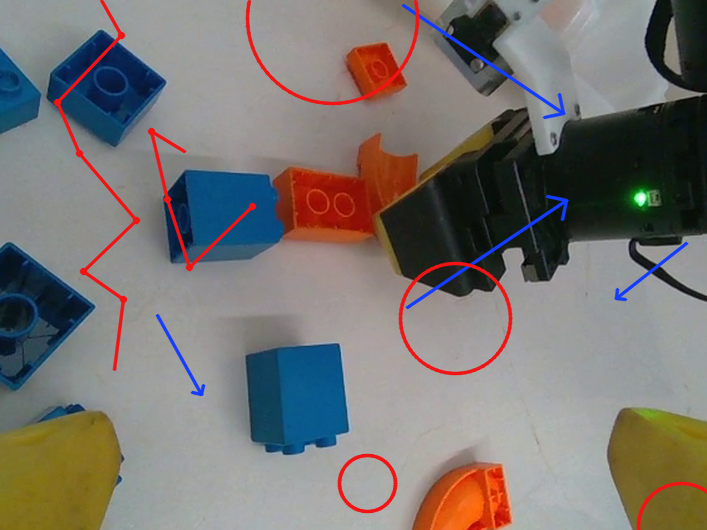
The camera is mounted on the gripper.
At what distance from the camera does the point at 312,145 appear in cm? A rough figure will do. About 28 cm
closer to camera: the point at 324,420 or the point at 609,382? The point at 324,420
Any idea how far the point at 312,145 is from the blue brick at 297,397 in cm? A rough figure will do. About 14 cm
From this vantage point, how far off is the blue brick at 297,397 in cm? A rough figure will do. About 20 cm
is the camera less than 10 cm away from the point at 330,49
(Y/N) N
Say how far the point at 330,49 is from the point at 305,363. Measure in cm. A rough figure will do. About 20 cm
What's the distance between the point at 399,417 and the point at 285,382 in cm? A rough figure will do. About 9 cm
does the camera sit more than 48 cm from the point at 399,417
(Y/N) N
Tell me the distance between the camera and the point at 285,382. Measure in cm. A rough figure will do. About 20 cm
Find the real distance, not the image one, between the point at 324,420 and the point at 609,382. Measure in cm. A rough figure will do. About 29 cm
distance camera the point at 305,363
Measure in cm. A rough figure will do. About 21 cm
